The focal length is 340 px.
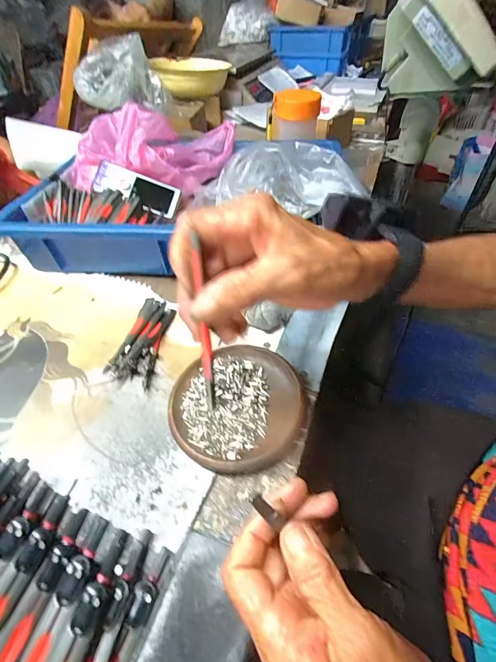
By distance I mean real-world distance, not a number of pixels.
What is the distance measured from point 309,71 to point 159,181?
1052 mm

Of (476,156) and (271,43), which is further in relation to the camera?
(476,156)

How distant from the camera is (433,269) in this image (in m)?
0.244

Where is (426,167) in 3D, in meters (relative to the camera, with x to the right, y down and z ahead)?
(0.995, -0.913, 1.892)

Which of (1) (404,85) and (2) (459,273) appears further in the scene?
(1) (404,85)

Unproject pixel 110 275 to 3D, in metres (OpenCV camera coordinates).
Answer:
(-0.181, -0.073, 0.445)

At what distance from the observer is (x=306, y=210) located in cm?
42.9

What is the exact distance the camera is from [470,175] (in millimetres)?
1642

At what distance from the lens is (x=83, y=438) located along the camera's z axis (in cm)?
29.4

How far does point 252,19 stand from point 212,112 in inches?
27.08

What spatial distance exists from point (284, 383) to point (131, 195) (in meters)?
0.358

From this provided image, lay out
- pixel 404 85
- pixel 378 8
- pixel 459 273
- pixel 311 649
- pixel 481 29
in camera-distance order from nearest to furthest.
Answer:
pixel 311 649
pixel 459 273
pixel 481 29
pixel 404 85
pixel 378 8

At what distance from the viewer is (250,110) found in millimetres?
862

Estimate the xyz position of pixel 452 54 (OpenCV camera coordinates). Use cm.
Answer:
(26.3, -35.5, 43.5)

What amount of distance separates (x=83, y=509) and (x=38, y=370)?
16.1cm

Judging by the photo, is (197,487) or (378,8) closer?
(197,487)

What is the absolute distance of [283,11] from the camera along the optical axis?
1219 millimetres

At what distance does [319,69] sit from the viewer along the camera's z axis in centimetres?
121.3

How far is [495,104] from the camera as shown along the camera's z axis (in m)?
1.845

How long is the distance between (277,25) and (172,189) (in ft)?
3.417

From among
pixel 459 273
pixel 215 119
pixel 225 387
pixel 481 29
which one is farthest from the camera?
pixel 215 119

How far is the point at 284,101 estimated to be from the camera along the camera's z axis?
522 mm

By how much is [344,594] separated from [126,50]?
87.1 cm
